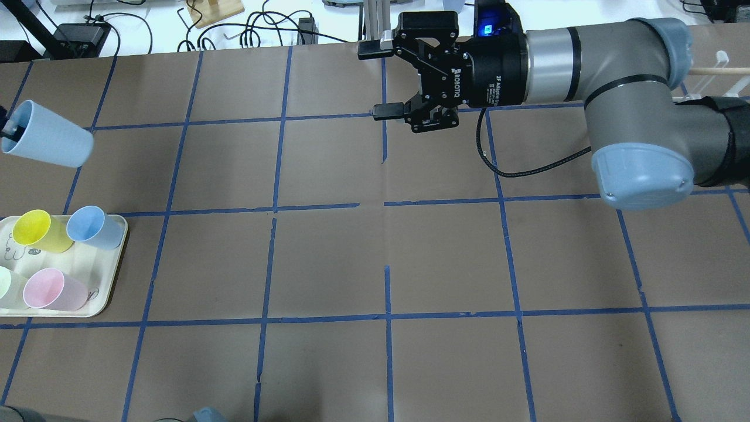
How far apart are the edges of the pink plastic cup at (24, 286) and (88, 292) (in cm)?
10.1
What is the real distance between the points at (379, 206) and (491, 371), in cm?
38.8
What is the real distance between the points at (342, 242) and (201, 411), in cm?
40.8
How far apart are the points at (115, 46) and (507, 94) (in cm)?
128.1
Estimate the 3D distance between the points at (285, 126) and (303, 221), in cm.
25.6
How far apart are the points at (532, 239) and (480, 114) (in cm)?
32.4
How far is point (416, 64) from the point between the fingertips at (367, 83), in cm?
7.0
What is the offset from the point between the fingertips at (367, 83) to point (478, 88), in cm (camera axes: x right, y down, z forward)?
11.6, 2.0, -4.8
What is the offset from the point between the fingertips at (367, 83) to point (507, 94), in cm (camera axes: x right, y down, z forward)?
14.7, 2.6, -4.5
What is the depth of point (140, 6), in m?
1.30
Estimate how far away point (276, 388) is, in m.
0.74
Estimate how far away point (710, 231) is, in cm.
82.5
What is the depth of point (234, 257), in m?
0.85
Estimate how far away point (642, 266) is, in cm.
80.0
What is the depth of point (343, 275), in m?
0.83
